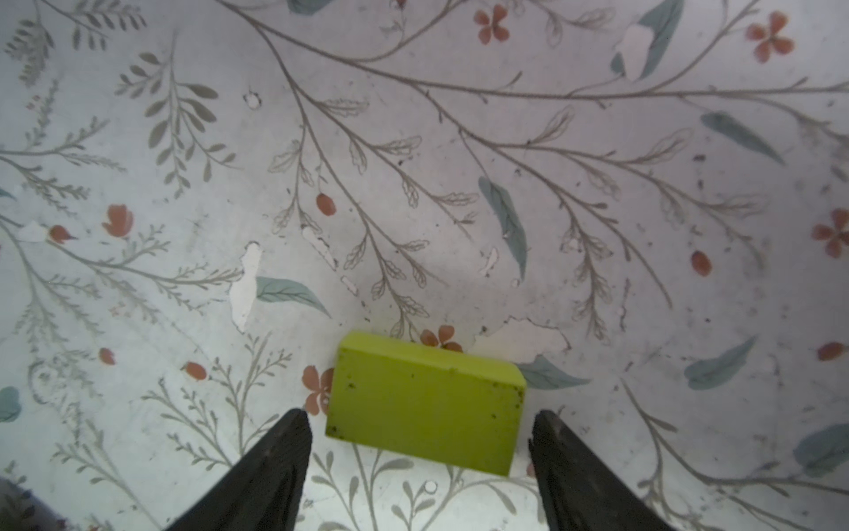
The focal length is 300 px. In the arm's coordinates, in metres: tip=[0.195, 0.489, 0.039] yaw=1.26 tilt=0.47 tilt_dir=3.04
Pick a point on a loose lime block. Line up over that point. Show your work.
Loose lime block: pixel (427, 404)
Where the gripper would land: (422, 430)
Gap right in the image: about 0.001 m
Gap up in the image: about 0.009 m
Image right, in the arm's axes = (cos(yaw), sin(yaw)) = (cos(1.26), sin(1.26)) = (0.306, 0.952)
Image up, in the arm's axes = (-sin(yaw), cos(yaw)) = (-0.952, 0.306)
Move = gap right * image right + gap up * image up = 0.001 * (0.306, 0.952) + 0.009 * (-0.952, 0.306) = (-0.008, 0.004) m
New position = tip + move = (0.195, 0.489) + (-0.008, 0.004) = (0.187, 0.493) m
Distance to move = sqrt((-0.008)^2 + 0.004^2) = 0.009 m
Lined up before the move (within 0.02 m)? 0.009 < 0.02, so yes
